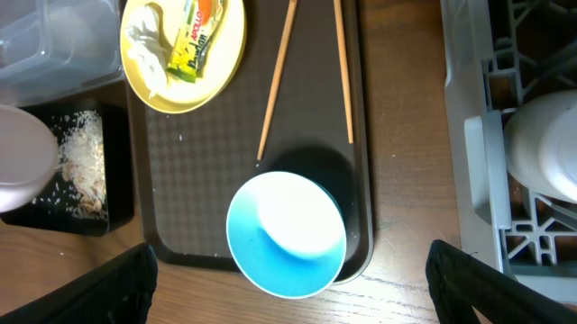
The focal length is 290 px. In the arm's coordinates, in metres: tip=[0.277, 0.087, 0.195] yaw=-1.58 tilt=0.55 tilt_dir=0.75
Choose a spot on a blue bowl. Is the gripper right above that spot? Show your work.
Blue bowl: at (285, 226)
Spot straight below the gripper: (367, 190)
Offset right in the picture ≈ -0.087 m
Offset up in the picture ≈ -0.044 m
Picture right, in the arm's axes = (cos(yaw), sin(yaw)) = (cos(-1.58), sin(-1.58)) = (-0.009, -1.000)
Picture up, in the arm's axes = (-sin(yaw), cos(yaw)) = (1.000, -0.009)
Move = offset right × picture right + offset up × picture up = -0.087 × (-0.009, -1.000) + (-0.044) × (1.000, -0.009) = (-0.043, 0.087) m
Target = tip + move = (0.277, 0.087) + (-0.043, 0.087) = (0.234, 0.174) m
Length of the move = √((-0.043)² + 0.087²) = 0.097 m
Lined up (within 0.02 m)? 0.097 ≥ 0.02, so no
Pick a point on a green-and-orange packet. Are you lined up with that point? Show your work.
Green-and-orange packet: at (201, 30)
Spot straight below the gripper: (367, 190)
Offset right in the picture ≈ -0.188 m
Offset up in the picture ≈ 0.176 m
Picture right, in the arm's axes = (cos(yaw), sin(yaw)) = (cos(-1.58), sin(-1.58)) = (-0.009, -1.000)
Picture up, in the arm's axes = (-sin(yaw), cos(yaw)) = (1.000, -0.009)
Move = offset right × picture right + offset up × picture up = -0.188 × (-0.009, -1.000) + 0.176 × (1.000, -0.009) = (0.178, 0.186) m
Target = tip + move = (0.277, 0.087) + (0.178, 0.186) = (0.455, 0.273) m
Length of the move = √(0.178² + 0.186²) = 0.257 m
Lined up (within 0.02 m)? 0.257 ≥ 0.02, so no
